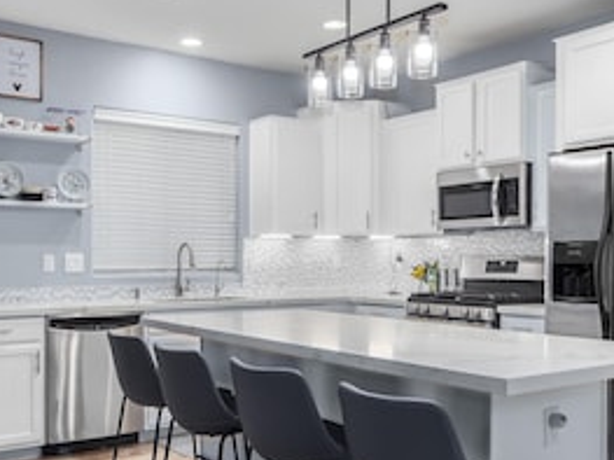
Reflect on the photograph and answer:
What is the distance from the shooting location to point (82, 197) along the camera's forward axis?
523 cm

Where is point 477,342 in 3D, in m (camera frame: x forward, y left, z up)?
(2.57, -0.57, -0.38)

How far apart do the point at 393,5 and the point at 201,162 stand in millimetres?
2031

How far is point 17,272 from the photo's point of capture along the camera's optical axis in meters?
4.98

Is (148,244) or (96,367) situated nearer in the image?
(96,367)

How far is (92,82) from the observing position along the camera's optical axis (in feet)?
17.5

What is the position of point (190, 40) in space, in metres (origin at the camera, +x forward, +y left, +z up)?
(5.42, 0.82, 1.32)

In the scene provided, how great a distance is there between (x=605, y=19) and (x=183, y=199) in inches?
124

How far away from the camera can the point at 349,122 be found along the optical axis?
612cm

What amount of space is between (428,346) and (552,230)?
1951mm

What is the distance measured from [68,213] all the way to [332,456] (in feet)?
11.5

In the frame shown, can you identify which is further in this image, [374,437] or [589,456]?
[589,456]

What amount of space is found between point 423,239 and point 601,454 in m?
3.63

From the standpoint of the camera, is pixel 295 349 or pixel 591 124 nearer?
pixel 295 349

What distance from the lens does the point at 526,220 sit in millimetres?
4909

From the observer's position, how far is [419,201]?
5.73 meters

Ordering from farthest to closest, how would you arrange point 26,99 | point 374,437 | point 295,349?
point 26,99 → point 295,349 → point 374,437

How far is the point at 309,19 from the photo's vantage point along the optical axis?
4.99 m

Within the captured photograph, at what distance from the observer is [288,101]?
647 centimetres

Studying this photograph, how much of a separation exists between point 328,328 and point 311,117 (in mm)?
3473

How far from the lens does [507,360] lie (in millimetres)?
2110

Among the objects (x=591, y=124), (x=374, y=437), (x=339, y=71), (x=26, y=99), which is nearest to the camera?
(x=374, y=437)

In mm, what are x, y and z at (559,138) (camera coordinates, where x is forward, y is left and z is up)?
(4321, -1410, 505)
